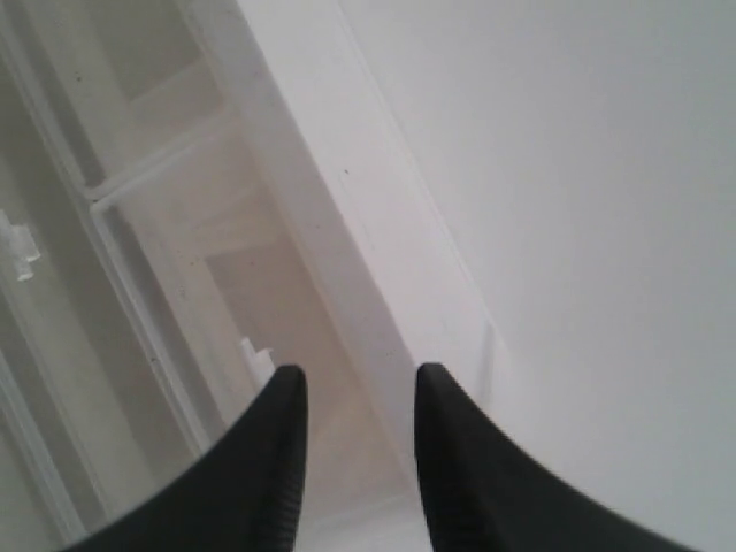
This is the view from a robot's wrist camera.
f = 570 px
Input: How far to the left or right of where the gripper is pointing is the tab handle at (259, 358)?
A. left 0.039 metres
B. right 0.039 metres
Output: A.
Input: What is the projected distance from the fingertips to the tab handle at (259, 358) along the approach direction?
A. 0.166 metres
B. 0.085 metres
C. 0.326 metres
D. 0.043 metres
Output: B.
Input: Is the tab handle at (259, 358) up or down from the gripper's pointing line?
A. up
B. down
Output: B.
